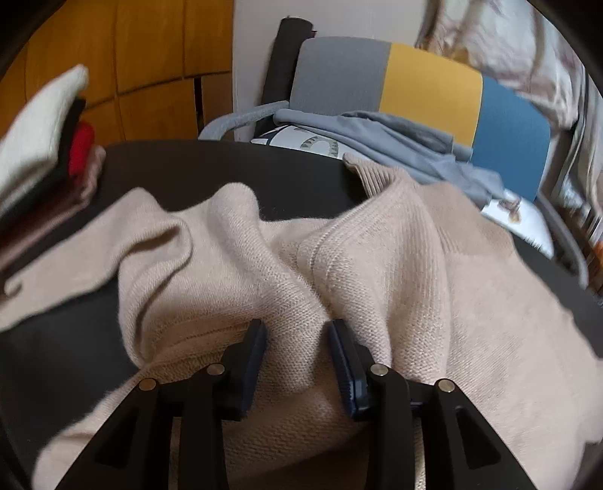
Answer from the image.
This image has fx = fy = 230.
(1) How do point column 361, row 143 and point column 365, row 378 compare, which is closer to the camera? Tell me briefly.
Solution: Point column 365, row 378 is the nearer one.
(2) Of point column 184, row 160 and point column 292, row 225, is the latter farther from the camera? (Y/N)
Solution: N.
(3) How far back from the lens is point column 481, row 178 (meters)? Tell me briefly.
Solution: Approximately 0.507 m.
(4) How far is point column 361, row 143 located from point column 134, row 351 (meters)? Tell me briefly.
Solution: It's about 0.687 m.
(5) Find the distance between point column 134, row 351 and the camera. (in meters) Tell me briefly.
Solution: Somewhere near 0.105 m.
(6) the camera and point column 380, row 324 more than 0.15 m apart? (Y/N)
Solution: N.
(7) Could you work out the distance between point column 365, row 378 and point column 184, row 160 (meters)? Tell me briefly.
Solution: Best guess: 0.376 m.
